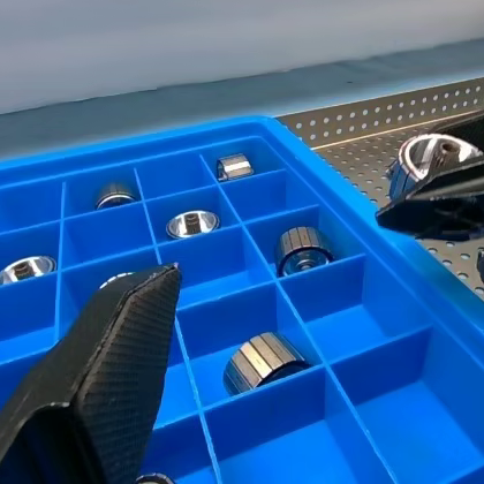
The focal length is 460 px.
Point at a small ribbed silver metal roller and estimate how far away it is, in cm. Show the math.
Location: (266, 357)
Endpoints: (225, 373), (293, 348)
Span in the image = √((293 − 225)² + (373 − 348)²) = 72 px
True span ≈ 3.1 cm
Depth = focal length × true span ÷ span in the image = 460 × 3.1 ÷ 72 = 19.8 cm
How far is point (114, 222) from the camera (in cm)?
27.3
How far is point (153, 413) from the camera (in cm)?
8.3
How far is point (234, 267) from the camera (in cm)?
27.6
